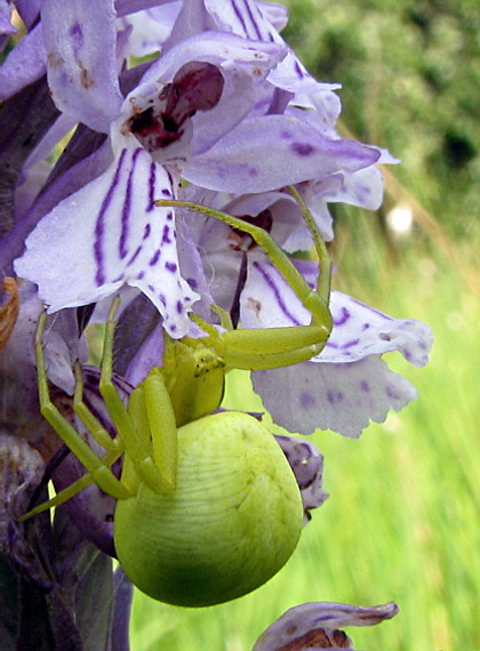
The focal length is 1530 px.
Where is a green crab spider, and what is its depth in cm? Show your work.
Pixel: (196, 452)
Opposite edges: (161, 600), (292, 189)
Span in the image = √((292 − 161)² + (600 − 189)²) = 431 px
True span ≈ 1.9 cm
Distance from the camera = focal length × true span ÷ span in the image = 1530 × 1.9 ÷ 431 = 6.7 cm
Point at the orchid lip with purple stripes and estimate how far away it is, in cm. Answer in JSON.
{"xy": [111, 242], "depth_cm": 6.5}
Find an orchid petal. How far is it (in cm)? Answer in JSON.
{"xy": [271, 152], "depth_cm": 6.9}
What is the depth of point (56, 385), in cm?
6.9
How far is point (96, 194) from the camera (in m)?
0.066
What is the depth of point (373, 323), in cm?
7.6
